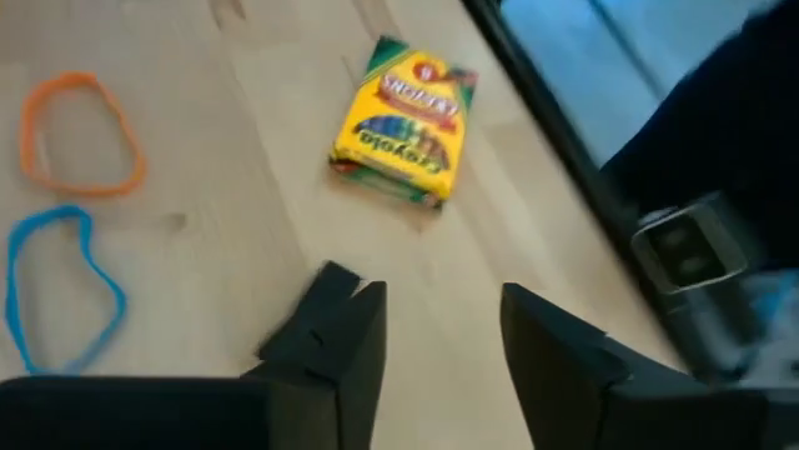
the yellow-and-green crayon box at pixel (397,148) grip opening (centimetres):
7.0
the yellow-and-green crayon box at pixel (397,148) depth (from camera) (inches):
9.2
